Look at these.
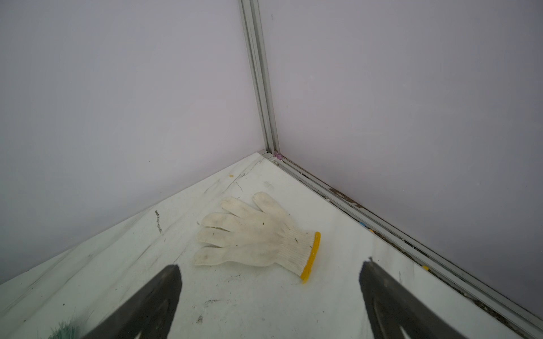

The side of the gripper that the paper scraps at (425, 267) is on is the right.
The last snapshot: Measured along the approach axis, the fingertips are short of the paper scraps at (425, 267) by 9.8 centimeters.
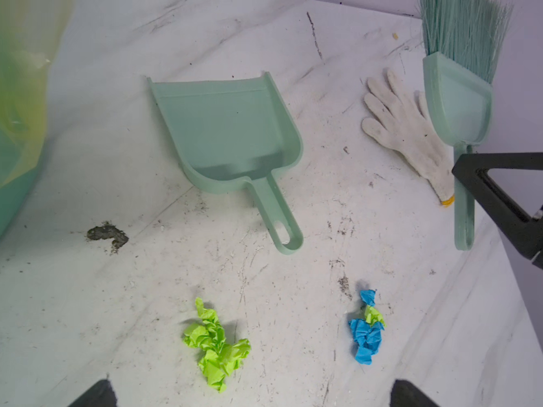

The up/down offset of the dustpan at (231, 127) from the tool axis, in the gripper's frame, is 5.6 centimeters up.
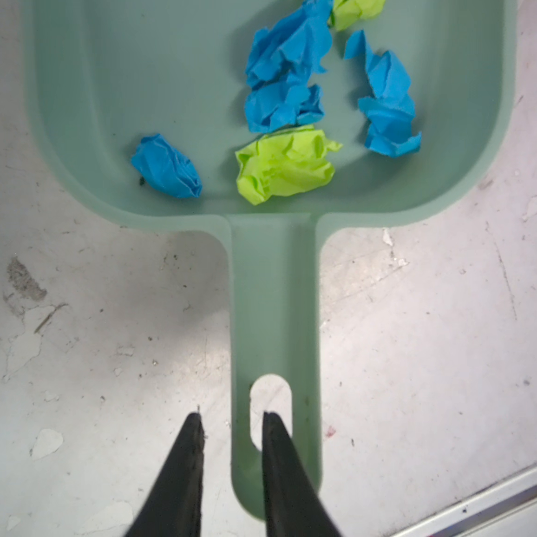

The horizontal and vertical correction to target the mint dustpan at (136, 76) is 3.4 centimeters to the left and 9.1 centimeters up.
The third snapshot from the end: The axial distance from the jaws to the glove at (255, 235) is 16.9 centimeters.
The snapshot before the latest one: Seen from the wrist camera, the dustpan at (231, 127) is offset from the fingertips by 2.3 centimeters to the left.
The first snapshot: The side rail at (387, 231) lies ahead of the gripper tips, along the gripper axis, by 15.3 centimeters.
